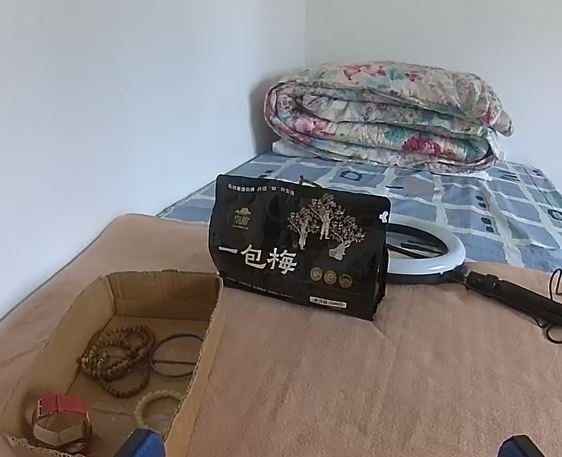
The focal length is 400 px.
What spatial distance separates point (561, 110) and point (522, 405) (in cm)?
147.5

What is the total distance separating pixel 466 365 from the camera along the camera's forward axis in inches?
15.36

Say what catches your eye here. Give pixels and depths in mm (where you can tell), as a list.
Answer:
- ring light (428,254)
- tray (187,417): 301 mm

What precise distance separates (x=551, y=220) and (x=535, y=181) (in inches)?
15.88

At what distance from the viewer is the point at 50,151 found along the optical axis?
582 mm

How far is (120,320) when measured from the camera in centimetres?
47.6

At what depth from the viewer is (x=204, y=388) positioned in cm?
37.1

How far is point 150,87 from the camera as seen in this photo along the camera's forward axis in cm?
79.6

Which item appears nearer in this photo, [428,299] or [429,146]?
[428,299]

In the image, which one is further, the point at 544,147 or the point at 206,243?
the point at 544,147

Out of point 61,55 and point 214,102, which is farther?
point 214,102

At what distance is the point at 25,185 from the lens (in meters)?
0.543

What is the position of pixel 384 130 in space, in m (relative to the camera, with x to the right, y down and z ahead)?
(0.301, -0.306, 1.166)

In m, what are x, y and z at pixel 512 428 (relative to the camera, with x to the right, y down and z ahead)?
(0.221, 0.182, 0.300)

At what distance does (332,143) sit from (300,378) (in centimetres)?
94.1

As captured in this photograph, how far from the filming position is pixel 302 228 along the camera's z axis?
0.493 meters

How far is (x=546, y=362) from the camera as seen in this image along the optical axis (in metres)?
0.383

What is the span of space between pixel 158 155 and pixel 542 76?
142.9 centimetres
